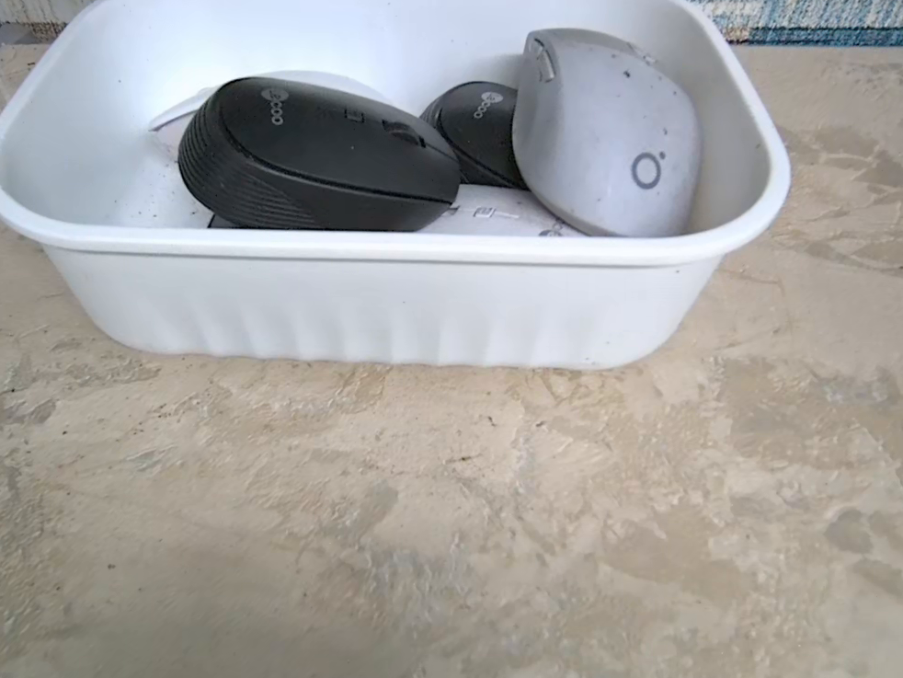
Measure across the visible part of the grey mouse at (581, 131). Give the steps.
True size ≈ 6.2 cm
Opposite edges: (513, 124), (701, 144)
Size in the image = sqrt((701 - 513)^2 + (144 - 124)^2) = 189 px
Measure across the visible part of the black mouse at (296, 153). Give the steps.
True size ≈ 9.7 cm
Opposite edges: (177, 149), (458, 159)
Size in the image = sqrt((458 - 177)^2 + (159 - 149)^2) = 281 px
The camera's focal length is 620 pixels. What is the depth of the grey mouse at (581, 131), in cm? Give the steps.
Depth = focal length * true size / size in the image = 620 * 6.2 / 189 = 20.3 cm
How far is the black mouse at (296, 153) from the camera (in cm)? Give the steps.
Depth = focal length * true size / size in the image = 620 * 9.7 / 281 = 21.4 cm
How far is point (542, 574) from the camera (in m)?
0.175
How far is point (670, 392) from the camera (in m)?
0.212
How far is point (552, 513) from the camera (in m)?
0.186
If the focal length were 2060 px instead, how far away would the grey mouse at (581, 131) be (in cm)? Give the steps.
Depth = focal length * true size / size in the image = 2060 * 6.2 / 189 = 67.6 cm
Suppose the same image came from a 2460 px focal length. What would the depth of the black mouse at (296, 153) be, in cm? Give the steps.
Depth = focal length * true size / size in the image = 2460 * 9.7 / 281 = 84.9 cm
